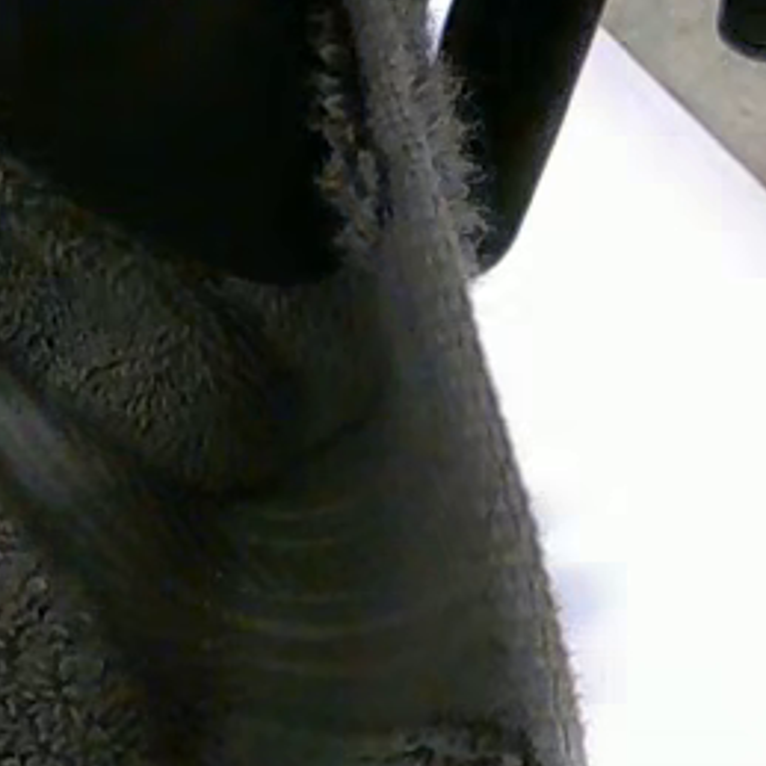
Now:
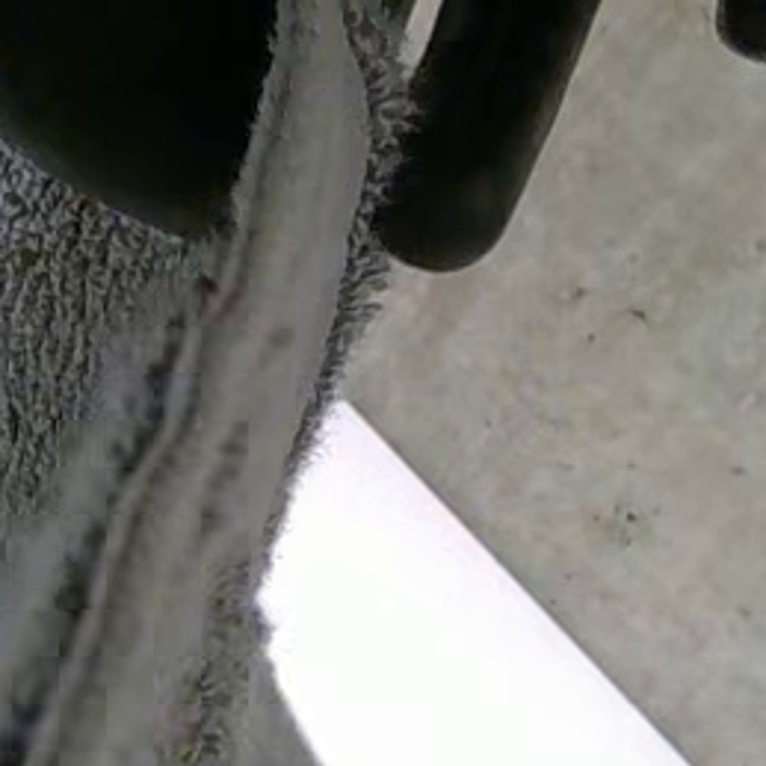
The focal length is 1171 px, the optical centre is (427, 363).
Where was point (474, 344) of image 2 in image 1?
out of view
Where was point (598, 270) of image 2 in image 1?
out of view
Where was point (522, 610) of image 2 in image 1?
out of view
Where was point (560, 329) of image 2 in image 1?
out of view
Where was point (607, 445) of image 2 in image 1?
out of view
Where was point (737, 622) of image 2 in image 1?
out of view
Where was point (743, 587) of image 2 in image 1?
out of view
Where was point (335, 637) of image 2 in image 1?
out of view
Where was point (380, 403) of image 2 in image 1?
out of view
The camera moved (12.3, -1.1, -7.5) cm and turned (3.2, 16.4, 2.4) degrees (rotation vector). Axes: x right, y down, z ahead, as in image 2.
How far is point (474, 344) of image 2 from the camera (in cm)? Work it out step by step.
Same point in image 1: out of view, so can't triangulate
Depth by eye ≈ 72.0 cm
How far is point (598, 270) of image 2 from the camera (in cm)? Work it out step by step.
Same point in image 1: out of view, so can't triangulate
Depth by eye ≈ 68.8 cm
